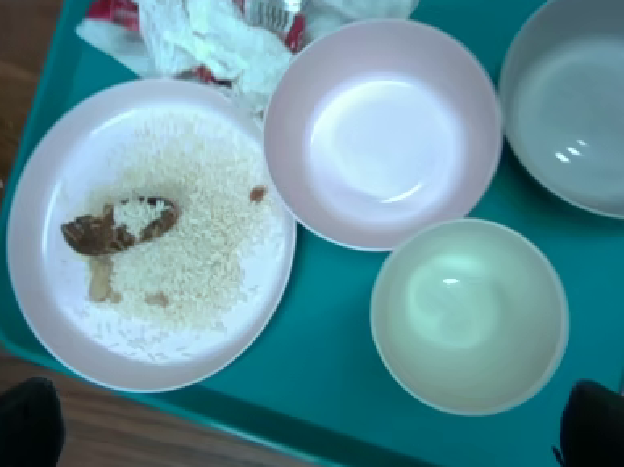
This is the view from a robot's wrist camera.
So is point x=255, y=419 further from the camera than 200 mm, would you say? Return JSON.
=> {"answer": true}
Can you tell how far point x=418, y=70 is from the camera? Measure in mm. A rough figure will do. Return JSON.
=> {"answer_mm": 280}
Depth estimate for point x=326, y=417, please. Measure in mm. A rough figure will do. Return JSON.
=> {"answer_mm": 301}
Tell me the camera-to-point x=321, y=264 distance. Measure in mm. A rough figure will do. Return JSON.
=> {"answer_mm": 308}
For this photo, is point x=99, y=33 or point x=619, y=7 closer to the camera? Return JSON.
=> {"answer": "point x=619, y=7"}
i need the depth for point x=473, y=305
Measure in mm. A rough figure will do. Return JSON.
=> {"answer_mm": 285}
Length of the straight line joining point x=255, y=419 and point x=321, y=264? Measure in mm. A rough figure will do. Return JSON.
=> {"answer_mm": 97}
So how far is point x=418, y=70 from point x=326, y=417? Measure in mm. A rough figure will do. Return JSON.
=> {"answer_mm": 201}
